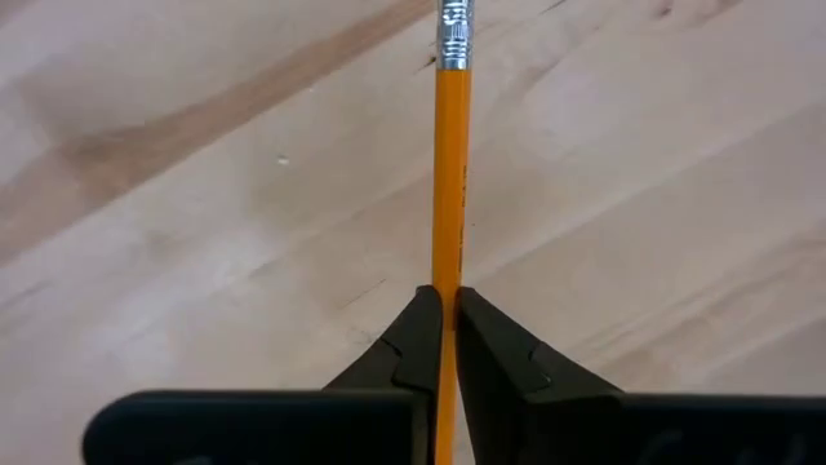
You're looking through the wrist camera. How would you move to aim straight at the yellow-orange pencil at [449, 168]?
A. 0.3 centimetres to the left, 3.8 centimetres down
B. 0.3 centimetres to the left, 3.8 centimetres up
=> B
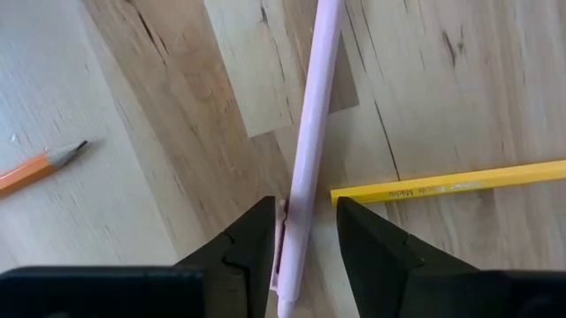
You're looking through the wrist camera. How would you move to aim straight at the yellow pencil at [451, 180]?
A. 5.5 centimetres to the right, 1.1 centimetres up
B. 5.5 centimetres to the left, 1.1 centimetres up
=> A
